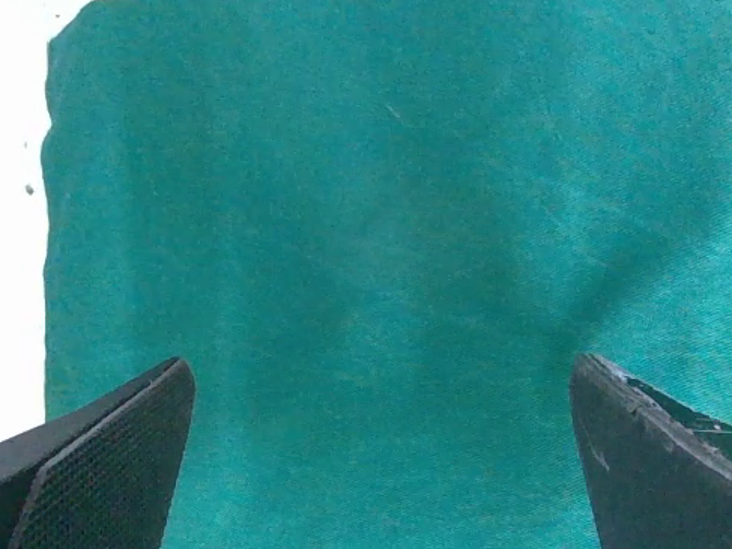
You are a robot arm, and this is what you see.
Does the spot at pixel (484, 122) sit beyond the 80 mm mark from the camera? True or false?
true
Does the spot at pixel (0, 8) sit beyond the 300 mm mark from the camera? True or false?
false
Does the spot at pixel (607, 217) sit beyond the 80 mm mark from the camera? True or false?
true
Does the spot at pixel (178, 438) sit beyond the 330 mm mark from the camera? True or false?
false
